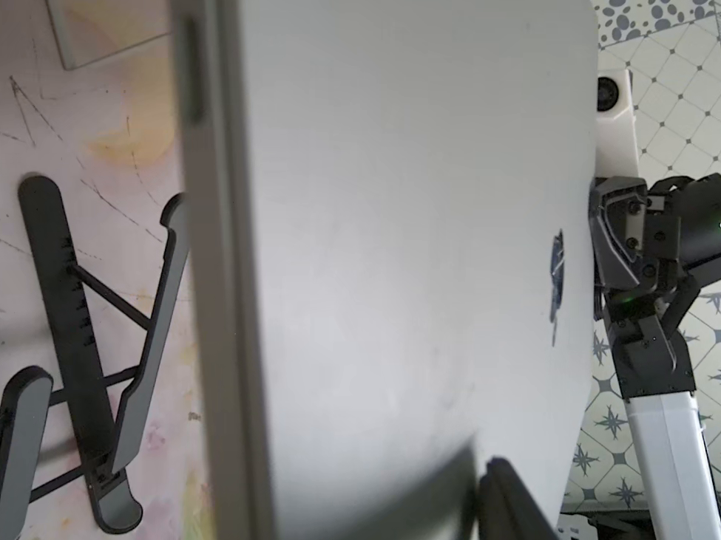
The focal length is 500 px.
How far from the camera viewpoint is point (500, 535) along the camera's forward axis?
0.082 metres

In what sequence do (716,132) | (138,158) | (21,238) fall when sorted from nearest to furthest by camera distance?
(21,238)
(138,158)
(716,132)

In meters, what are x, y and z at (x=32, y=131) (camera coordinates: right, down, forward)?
(-0.249, -0.101, 0.390)

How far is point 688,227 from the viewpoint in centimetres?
35.8

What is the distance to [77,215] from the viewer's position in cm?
41.8

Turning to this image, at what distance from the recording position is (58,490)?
1.277ft

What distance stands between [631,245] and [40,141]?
0.432 meters

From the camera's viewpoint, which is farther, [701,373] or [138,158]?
[701,373]

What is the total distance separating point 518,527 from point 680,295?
38.1 centimetres

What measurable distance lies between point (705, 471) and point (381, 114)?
502mm

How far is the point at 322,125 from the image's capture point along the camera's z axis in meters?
0.049

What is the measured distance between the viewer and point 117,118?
18.14 inches

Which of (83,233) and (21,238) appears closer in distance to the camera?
(21,238)

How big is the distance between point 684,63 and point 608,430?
1.724 feet

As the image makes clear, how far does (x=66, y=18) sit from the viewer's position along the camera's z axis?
42.3cm

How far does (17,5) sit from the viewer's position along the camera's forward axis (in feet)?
1.263

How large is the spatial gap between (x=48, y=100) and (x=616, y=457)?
0.861m

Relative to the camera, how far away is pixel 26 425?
30.3cm

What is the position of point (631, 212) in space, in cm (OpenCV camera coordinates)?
(16.5, -3.4, 29.0)

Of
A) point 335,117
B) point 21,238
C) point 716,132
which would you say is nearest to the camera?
point 335,117

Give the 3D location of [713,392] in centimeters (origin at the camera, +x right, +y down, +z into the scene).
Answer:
(50.4, 16.1, 69.6)
